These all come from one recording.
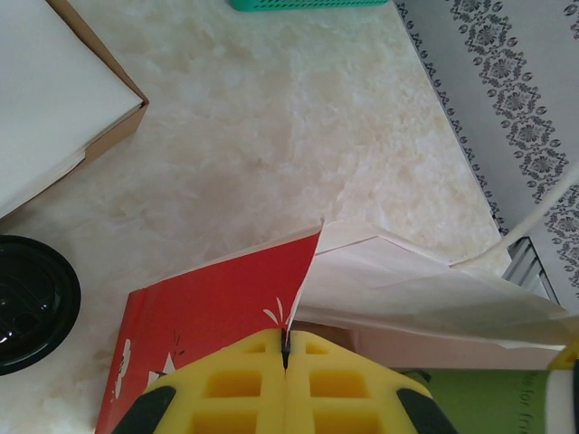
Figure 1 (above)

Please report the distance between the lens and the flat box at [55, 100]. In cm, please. 25.7
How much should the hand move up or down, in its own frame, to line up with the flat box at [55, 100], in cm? 3.7 up
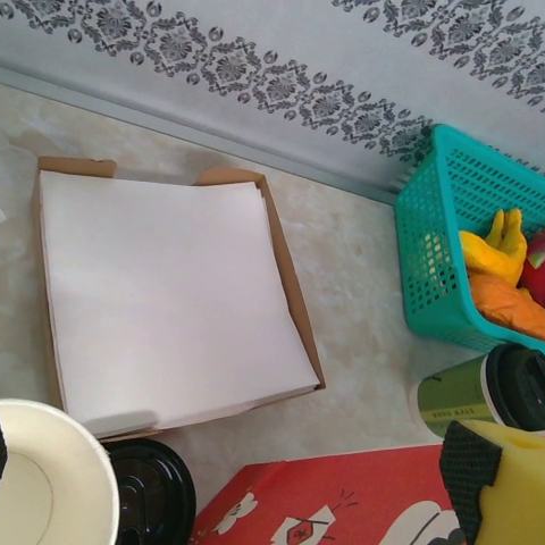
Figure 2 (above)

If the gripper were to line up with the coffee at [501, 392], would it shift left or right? right
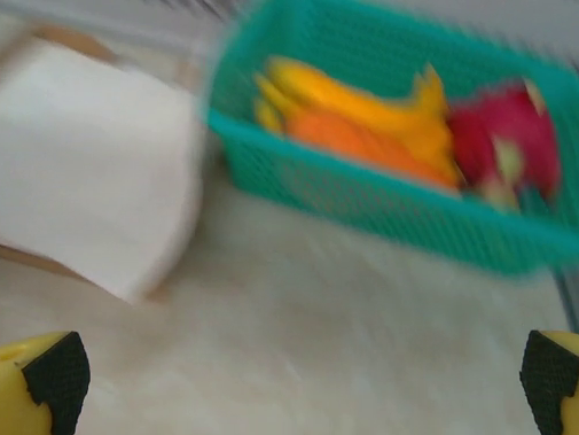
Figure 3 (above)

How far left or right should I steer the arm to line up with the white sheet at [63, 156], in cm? 19.2 to the left
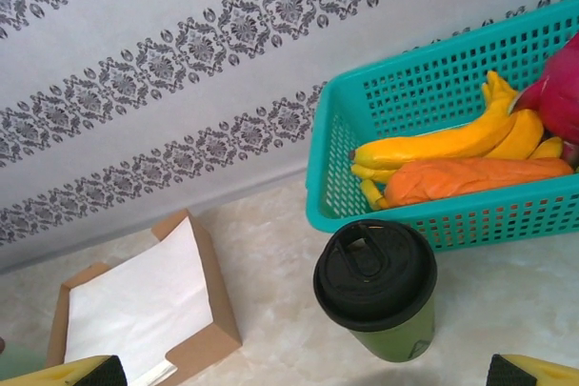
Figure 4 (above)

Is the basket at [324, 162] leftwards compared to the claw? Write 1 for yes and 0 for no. 0
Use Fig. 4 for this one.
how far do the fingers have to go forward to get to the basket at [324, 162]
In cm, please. 30.9
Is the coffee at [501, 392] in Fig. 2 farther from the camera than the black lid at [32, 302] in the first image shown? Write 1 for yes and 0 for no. 1
